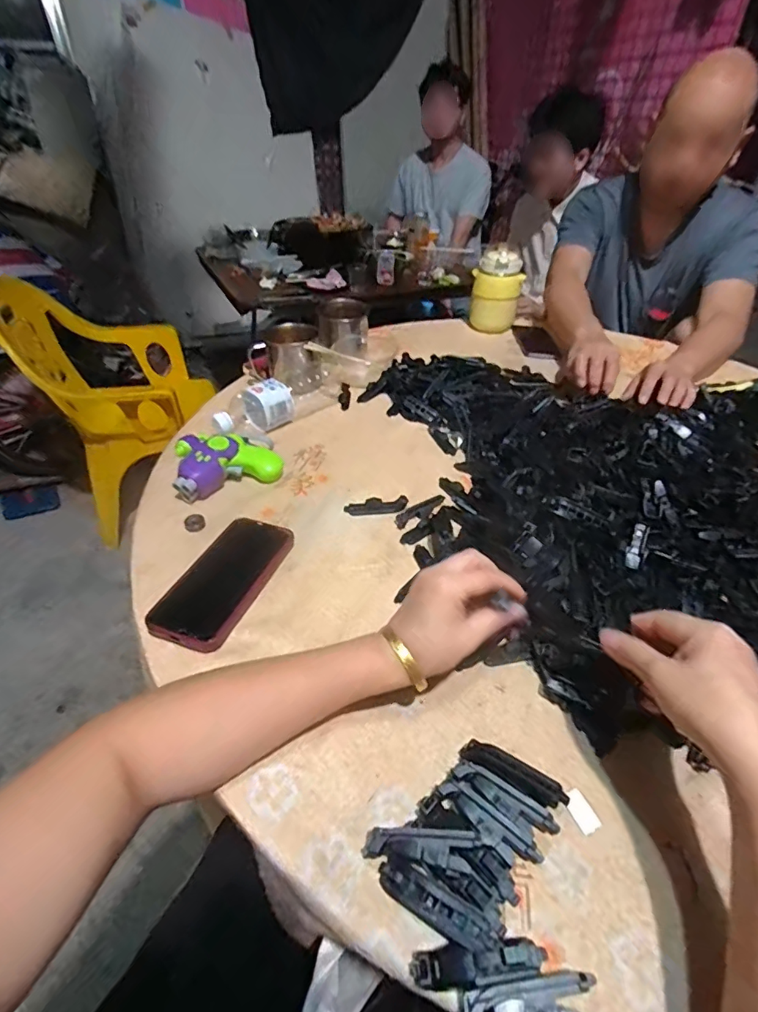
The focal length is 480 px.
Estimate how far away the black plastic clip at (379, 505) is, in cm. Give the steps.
Opposite edges: (343, 508), (407, 504)
Real span across the view ≈ 7.9 cm
Apparent span = √((407 - 343)² + (508 - 504)²) = 64 px
Depth = focal length · real span / apparent span = 480 · 7.9 / 64 = 59.2 cm
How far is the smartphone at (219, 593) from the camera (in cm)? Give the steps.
Opposite edges: (264, 522), (174, 644)
Real span across the view ≈ 15.4 cm
Apparent span = √((264 - 174)² + (644 - 522)²) = 152 px
Depth = focal length · real span / apparent span = 480 · 15.4 / 152 = 48.6 cm
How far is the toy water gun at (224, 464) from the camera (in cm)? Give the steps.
Opposite edges: (177, 468), (284, 468)
Real span across the view ≈ 13.6 cm
Apparent span = 284 - 177 = 107 px
Depth = focal length · real span / apparent span = 480 · 13.6 / 107 = 61.0 cm
